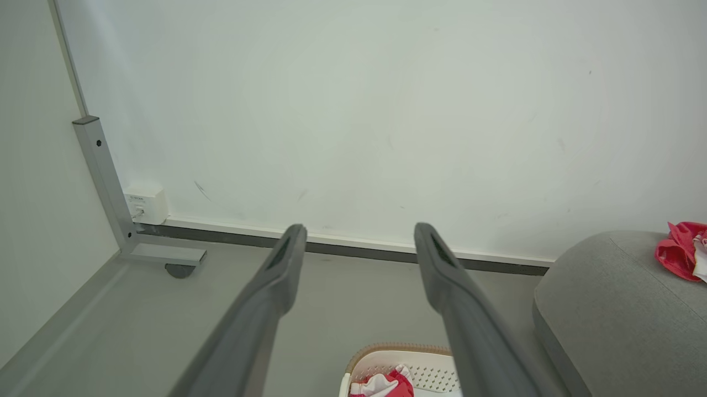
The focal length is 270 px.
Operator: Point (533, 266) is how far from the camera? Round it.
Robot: 0.88 m.
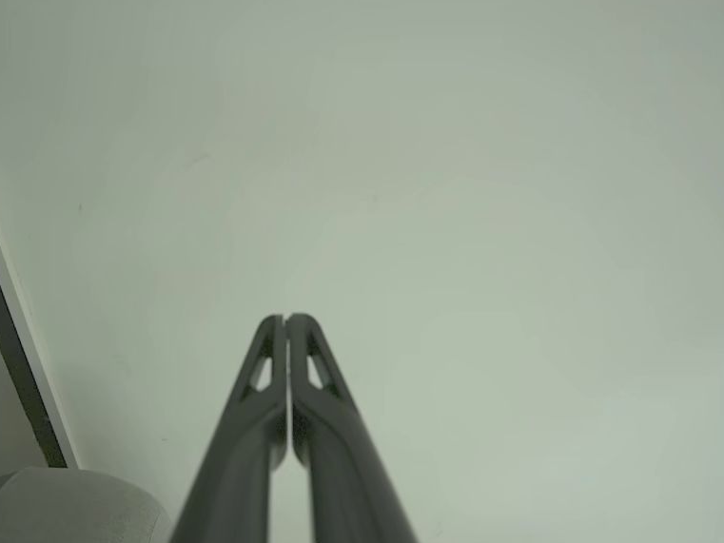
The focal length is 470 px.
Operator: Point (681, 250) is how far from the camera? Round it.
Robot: 0.77 m.
